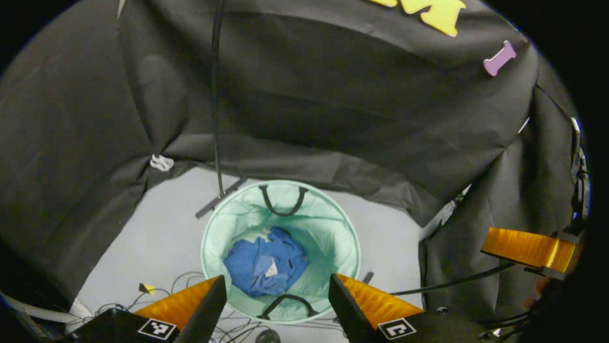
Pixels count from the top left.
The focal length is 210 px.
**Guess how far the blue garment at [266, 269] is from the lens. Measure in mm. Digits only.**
513

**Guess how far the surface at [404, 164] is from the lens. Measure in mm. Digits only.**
860

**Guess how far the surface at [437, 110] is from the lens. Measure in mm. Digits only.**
630

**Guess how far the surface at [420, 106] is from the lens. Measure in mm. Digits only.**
634

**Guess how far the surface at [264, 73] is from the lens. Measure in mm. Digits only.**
589

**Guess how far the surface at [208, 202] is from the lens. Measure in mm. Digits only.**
869

